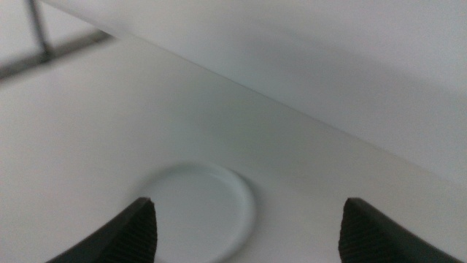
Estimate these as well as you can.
Query: Measure how far the white bowl at (198, 212) is from the gripper's fingertips. I need it in centimetres. Round it.
Result: around 40 cm
